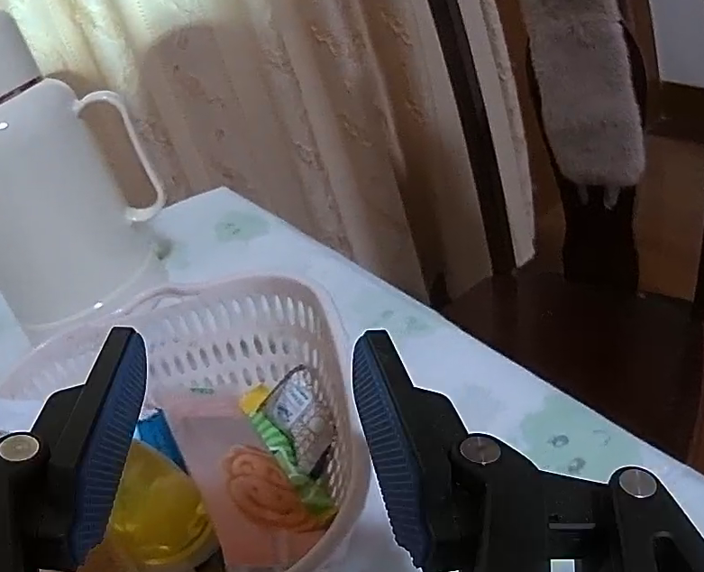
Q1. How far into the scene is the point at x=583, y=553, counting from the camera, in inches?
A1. 3.1 in

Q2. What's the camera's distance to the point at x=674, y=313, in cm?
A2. 64.4 cm

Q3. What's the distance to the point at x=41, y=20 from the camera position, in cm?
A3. 74.5 cm

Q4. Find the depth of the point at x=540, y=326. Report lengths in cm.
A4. 71.6 cm

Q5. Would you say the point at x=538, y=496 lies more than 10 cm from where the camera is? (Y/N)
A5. N

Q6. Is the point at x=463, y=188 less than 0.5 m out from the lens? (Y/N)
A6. N

